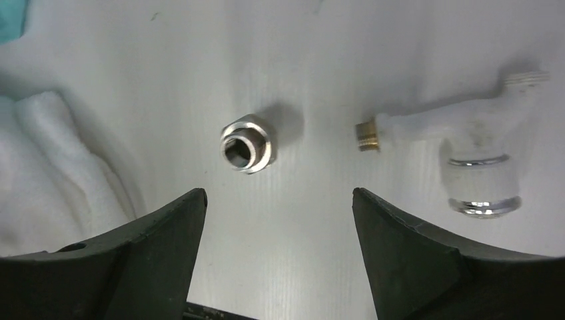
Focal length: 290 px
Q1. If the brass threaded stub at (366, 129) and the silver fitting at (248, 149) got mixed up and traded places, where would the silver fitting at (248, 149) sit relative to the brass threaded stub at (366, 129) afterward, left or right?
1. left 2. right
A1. 2

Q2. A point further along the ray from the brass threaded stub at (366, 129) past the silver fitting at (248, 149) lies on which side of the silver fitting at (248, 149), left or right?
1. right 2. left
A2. 2

